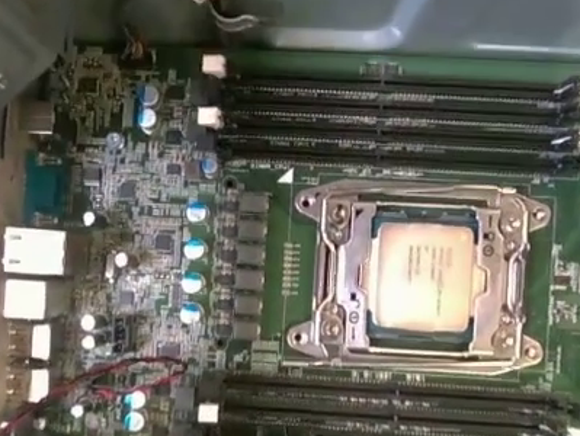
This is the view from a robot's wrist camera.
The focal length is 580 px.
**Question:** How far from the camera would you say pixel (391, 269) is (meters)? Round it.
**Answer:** I'd estimate 0.23 m.

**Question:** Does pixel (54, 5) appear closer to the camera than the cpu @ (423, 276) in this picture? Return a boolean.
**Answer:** True

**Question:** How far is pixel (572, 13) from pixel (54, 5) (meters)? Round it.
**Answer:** ~0.17 m

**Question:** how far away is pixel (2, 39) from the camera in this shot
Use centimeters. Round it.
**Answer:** 16 cm from the camera.

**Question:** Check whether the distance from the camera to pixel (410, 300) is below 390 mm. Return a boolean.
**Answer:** True

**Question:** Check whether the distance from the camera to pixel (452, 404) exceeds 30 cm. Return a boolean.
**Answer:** False

